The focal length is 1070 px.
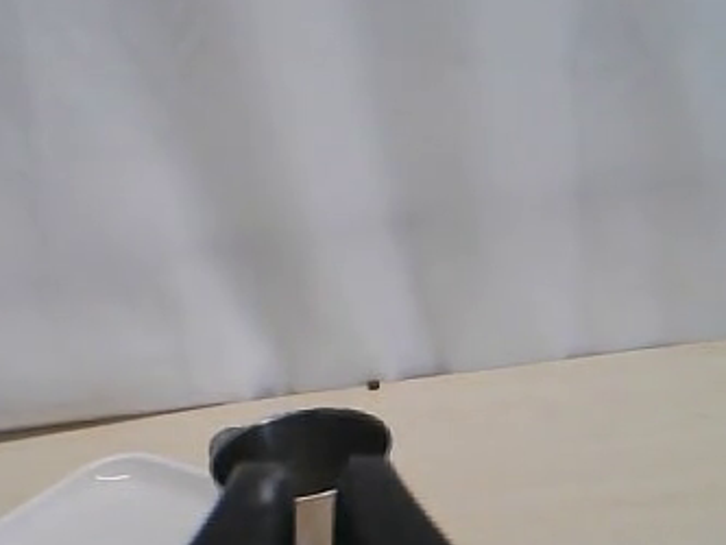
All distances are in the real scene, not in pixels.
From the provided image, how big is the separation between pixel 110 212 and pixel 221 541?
0.606 meters

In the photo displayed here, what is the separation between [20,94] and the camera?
0.651 meters

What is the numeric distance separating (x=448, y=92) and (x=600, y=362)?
8.00 inches

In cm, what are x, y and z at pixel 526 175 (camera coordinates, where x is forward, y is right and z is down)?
(68.7, 10.2, -6.1)

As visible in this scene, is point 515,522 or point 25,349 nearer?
point 515,522

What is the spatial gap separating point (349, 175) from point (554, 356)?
186 mm

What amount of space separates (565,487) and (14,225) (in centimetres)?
37.2

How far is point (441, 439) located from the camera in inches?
25.40

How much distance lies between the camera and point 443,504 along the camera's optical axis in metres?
0.576

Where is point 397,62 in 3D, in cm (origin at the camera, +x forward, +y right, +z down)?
(65.8, 2.1, -12.7)

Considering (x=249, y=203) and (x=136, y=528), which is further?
(x=249, y=203)

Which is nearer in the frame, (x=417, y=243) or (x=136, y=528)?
(x=136, y=528)

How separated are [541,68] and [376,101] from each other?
101 mm

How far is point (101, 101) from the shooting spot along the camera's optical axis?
0.656 meters

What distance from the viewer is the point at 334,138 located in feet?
2.206

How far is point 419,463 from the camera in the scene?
2.036 ft

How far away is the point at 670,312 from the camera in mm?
723

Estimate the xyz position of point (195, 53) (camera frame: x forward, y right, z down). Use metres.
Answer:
(0.650, -0.102, -0.133)

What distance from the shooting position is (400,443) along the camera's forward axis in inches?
25.42

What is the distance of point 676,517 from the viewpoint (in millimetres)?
541

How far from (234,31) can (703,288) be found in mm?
343
